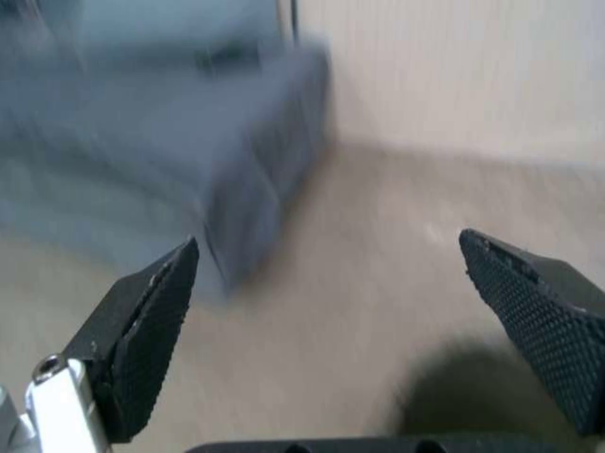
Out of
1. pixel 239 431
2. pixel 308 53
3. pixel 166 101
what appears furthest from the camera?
pixel 308 53

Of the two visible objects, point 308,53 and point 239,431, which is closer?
point 239,431

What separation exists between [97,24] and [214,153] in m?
0.715

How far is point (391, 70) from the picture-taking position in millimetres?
1056

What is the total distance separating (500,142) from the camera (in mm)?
1038

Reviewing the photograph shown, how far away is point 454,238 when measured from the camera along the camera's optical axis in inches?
31.58

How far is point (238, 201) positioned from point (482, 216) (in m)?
0.699

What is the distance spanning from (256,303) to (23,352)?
446mm

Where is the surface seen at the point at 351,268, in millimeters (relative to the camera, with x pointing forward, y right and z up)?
(751, 123, -65)

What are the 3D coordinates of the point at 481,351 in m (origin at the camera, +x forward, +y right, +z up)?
(0.590, 0.346, -0.171)

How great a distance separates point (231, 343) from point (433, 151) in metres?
0.893

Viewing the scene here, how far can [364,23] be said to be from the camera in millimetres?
1019

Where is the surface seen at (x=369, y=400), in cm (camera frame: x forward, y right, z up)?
(53.6, 11.9, -21.8)

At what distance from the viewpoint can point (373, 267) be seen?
0.750 metres

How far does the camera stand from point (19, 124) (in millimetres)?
613

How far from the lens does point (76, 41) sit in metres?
1.093

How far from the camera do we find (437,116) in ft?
3.503

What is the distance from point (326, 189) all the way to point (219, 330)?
49.7cm

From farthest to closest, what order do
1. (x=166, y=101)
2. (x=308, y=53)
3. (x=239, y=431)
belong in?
1. (x=308, y=53)
2. (x=166, y=101)
3. (x=239, y=431)

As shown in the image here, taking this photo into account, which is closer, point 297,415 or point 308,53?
point 297,415

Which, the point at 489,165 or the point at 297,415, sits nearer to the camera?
the point at 297,415

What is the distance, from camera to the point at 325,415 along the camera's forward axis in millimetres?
521

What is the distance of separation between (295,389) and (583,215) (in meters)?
0.895
